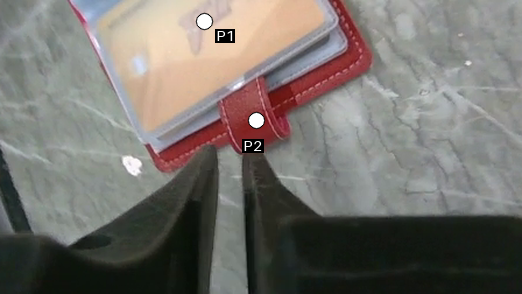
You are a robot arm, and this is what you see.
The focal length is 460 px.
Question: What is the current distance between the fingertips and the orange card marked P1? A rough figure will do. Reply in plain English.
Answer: Looks like 6 cm.

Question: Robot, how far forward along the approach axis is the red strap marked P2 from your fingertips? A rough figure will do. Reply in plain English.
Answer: About 2 cm.

